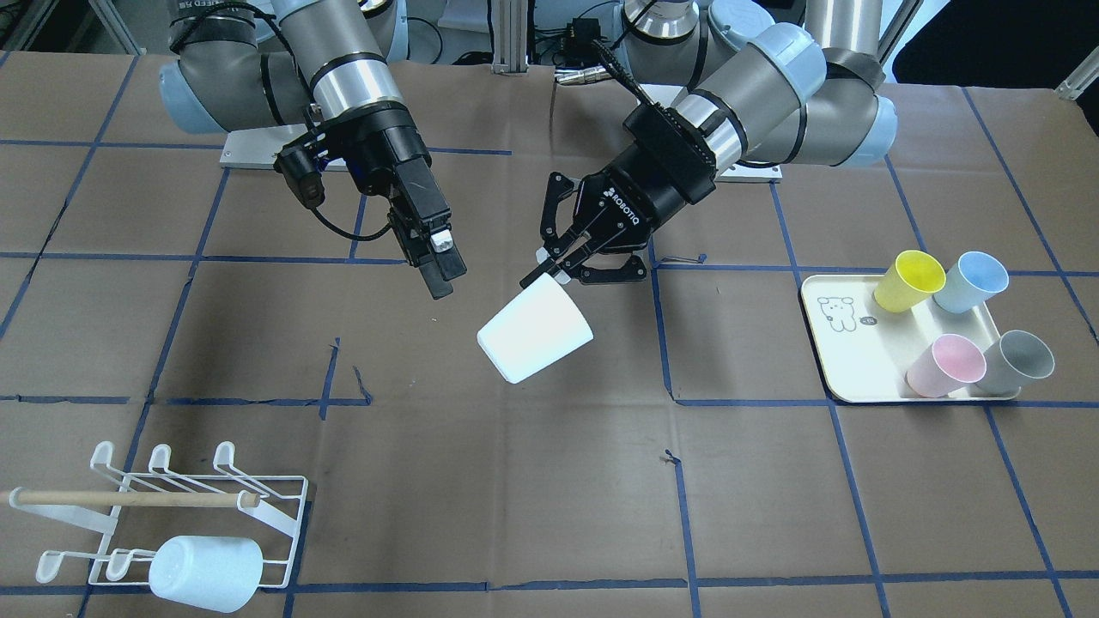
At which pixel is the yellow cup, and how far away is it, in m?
(913, 277), 0.937 m
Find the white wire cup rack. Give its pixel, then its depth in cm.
(149, 511), 75.4 cm
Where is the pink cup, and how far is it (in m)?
(953, 362), 0.873 m
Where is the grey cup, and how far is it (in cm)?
(1017, 358), 88.0 cm
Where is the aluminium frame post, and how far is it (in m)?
(509, 17), 1.090 m
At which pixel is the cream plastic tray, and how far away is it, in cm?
(865, 352), 92.0 cm
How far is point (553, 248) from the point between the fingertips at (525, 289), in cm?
4.5
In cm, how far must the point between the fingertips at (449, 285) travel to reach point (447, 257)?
5.8
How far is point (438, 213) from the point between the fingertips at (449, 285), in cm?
8.8
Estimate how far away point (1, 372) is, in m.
0.835
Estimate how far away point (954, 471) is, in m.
0.835
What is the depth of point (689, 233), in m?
1.028
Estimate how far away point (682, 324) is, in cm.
93.3
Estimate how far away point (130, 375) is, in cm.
84.6
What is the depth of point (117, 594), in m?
0.713
